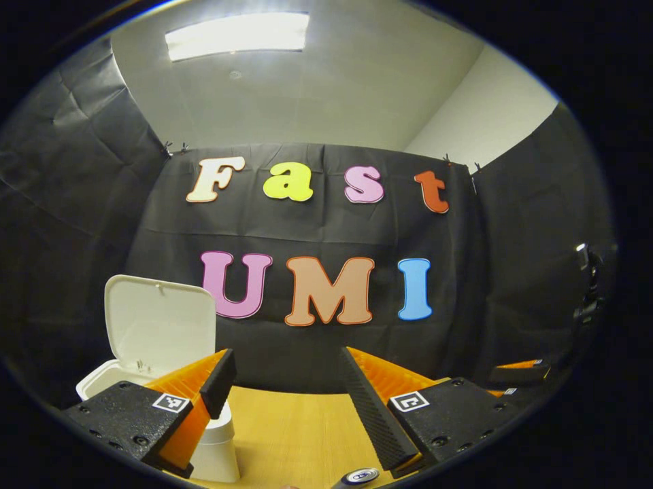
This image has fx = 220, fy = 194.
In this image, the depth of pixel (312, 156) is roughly 998 mm.
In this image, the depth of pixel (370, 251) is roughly 836 mm.
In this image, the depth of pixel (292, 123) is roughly 1842 mm.
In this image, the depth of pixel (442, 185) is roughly 964 mm.
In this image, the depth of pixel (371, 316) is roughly 766 mm.
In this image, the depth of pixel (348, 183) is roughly 952 mm.
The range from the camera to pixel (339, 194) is 939 mm.
